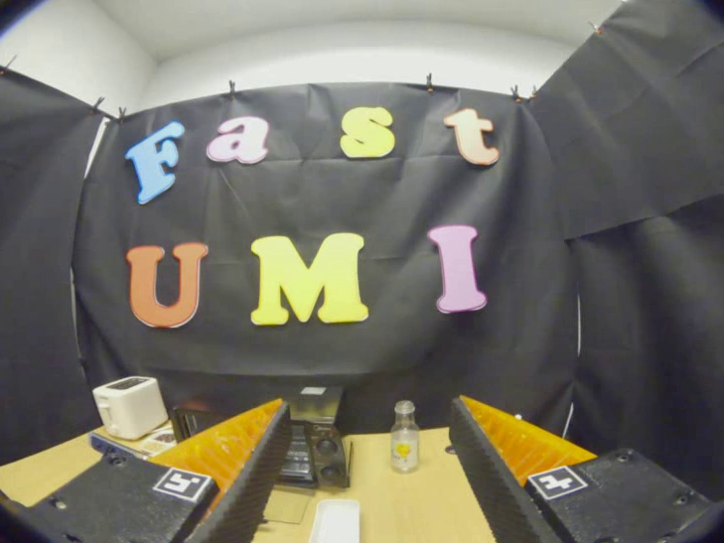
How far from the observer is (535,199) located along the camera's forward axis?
1037 millimetres

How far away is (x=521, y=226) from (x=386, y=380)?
74.4 centimetres

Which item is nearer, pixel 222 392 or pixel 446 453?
pixel 446 453

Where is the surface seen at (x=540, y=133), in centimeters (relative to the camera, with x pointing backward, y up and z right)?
(-109.3, 67.5, 75.9)

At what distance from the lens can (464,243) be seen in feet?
3.246

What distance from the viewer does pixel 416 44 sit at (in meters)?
1.500

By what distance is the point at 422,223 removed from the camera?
1.005 m

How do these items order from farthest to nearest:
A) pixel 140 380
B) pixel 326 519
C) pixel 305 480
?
pixel 140 380 > pixel 305 480 > pixel 326 519

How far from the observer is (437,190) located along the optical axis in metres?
1.024

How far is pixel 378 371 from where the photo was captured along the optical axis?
905mm

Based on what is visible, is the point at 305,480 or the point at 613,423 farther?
the point at 613,423

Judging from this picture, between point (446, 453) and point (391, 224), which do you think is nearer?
point (446, 453)

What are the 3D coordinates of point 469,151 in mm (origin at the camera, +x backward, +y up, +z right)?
(-1062, 506, 394)

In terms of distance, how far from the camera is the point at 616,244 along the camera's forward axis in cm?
75.2

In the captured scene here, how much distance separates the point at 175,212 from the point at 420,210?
824 mm

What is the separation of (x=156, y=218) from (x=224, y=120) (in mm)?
495

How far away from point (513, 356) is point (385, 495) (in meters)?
0.668

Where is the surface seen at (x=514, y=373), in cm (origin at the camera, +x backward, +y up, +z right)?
(-91.7, -37.8, 50.2)

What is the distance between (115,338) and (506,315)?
4.333 ft

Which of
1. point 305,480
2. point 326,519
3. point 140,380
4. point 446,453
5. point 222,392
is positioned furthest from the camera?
point 222,392

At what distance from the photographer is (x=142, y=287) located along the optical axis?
2.857 ft

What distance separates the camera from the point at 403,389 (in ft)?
2.949

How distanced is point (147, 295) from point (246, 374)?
442 mm
